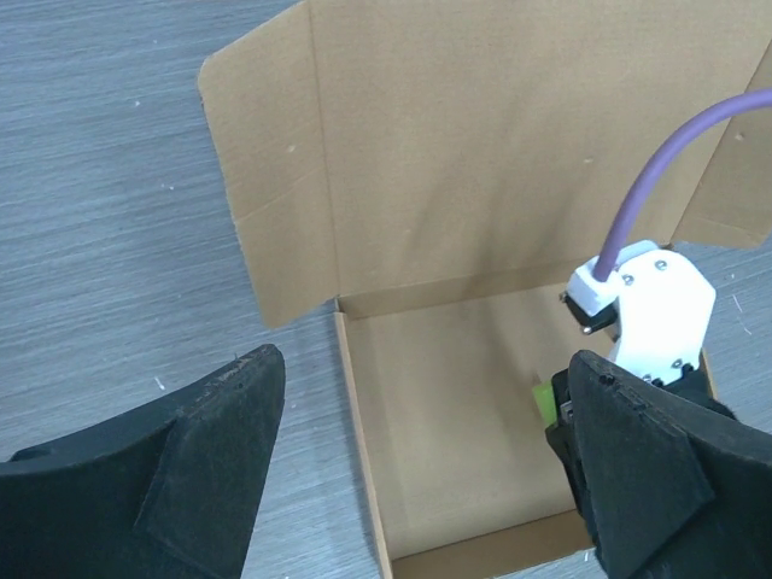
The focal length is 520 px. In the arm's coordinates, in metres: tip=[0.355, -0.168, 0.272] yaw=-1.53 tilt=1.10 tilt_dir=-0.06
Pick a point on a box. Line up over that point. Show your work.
Box: at (438, 129)
Spot straight below the gripper: (363, 389)
Gap right in the picture ≈ 0.023 m
Gap up in the picture ≈ 0.125 m
Picture right, in the arm's axes = (cos(yaw), sin(yaw)) = (cos(-1.53), sin(-1.53)) = (0.041, -0.999)
Picture up, in the arm's axes = (-sin(yaw), cos(yaw)) = (0.999, 0.041)
Move = gap right * picture right + gap up * picture up = 0.023 * (0.041, -0.999) + 0.125 * (0.999, 0.041) = (0.126, -0.018) m
New position = tip + move = (0.355, -0.168) + (0.126, -0.018) = (0.481, -0.186) m
Length of the move = sqrt(0.126^2 + (-0.018)^2) = 0.127 m
Lined up to begin with (within 0.02 m)? 0.127 >= 0.02, so no
